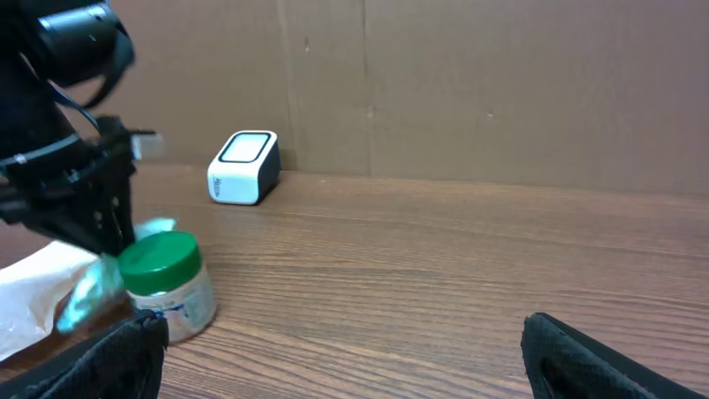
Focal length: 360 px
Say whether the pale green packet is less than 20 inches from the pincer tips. yes
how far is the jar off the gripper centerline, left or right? 6.3 inches to the left
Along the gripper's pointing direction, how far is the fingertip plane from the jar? ~6.9 inches
